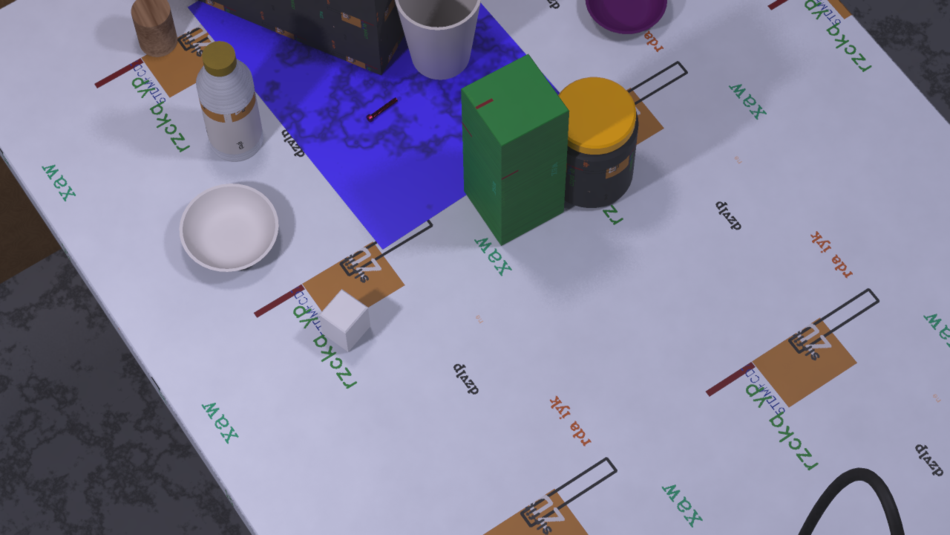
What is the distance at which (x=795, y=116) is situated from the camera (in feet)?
7.01

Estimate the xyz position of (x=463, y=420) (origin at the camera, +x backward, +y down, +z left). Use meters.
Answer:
(-1.999, 0.138, 0.010)

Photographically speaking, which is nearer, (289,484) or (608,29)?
(289,484)

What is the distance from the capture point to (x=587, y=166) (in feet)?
6.61

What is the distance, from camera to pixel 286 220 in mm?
2092

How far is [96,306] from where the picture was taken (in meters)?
3.05

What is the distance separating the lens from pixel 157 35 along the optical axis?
2139 mm

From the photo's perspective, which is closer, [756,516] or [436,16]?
[756,516]

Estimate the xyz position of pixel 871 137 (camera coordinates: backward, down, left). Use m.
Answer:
(-2.126, -0.125, -0.381)

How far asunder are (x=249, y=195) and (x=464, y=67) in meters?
0.25

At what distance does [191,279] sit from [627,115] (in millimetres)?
433

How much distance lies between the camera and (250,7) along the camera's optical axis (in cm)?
216.4

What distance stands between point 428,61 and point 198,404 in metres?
0.40

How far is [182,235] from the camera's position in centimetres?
205.9

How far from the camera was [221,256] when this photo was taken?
2.07m

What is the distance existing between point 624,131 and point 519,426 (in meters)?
0.28
